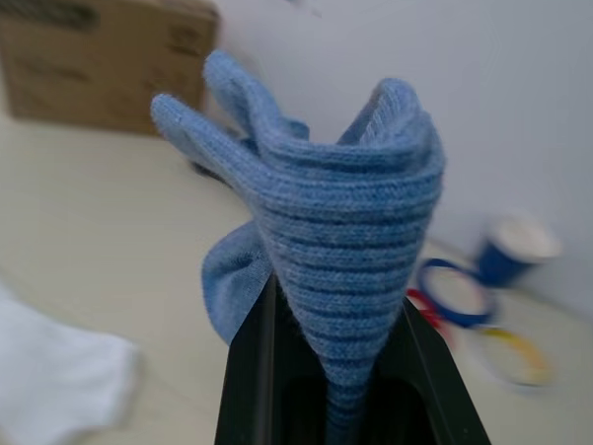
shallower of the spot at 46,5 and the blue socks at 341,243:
blue socks at 341,243
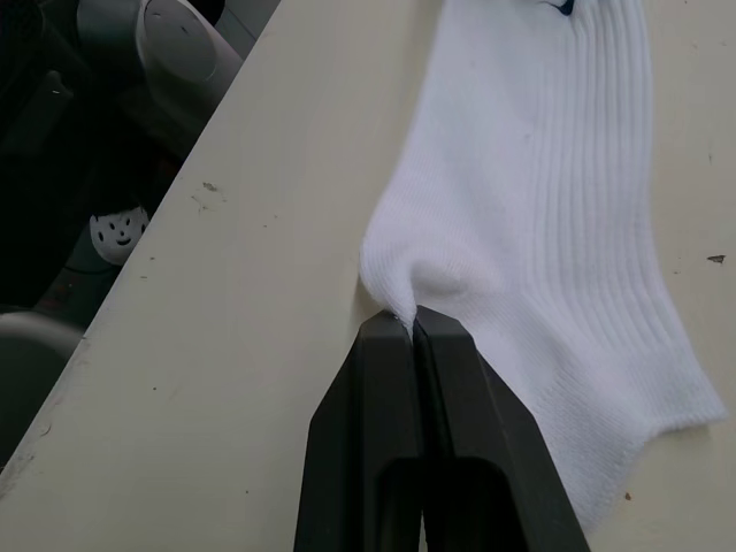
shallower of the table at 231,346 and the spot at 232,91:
table at 231,346
